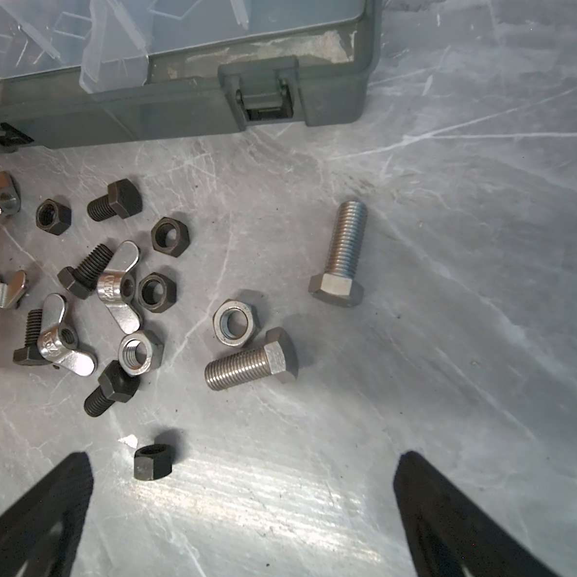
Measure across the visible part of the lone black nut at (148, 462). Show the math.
Real size ≈ 2.1 cm
Opposite edges: (134, 462), (172, 462)
Size in pixels = 172 − 134 = 38 px
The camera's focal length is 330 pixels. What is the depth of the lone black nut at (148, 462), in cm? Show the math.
Distance = focal length × real size / size in pixels = 330 × 2.1 / 38 = 18.2 cm
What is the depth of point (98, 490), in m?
0.206
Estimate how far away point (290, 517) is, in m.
0.173
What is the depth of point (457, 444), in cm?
15.6
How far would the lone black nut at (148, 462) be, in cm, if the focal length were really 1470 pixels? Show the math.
Distance = focal length × real size / size in pixels = 1470 × 2.1 / 38 = 81.2 cm
